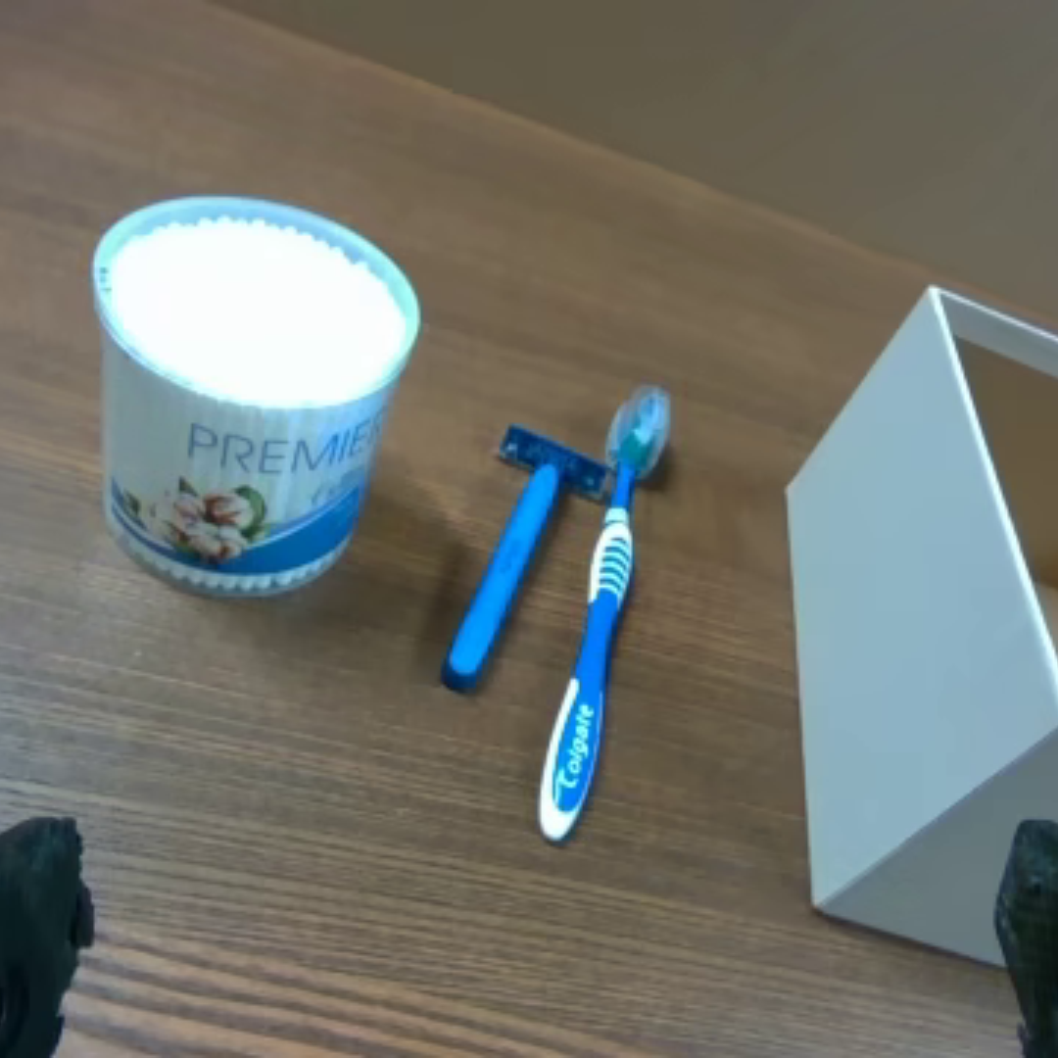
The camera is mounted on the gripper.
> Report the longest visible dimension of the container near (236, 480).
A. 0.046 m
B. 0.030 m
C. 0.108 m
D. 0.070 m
C.
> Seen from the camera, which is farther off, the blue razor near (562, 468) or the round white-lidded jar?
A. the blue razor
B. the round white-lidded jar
A.
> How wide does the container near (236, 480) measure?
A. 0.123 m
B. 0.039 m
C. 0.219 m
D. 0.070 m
D.
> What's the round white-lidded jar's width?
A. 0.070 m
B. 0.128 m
A.
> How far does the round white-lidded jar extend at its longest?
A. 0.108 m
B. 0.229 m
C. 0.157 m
A.
